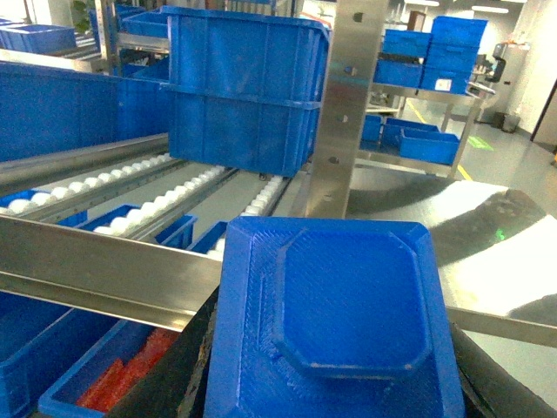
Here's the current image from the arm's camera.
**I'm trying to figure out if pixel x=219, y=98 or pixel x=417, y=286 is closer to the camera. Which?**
Pixel x=417, y=286

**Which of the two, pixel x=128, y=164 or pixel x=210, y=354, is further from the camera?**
Pixel x=128, y=164

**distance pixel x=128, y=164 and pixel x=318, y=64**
~49.8cm

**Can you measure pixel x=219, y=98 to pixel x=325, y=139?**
~45.0cm

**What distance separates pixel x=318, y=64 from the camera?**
~81.2cm

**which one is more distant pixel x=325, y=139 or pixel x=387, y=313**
Pixel x=325, y=139

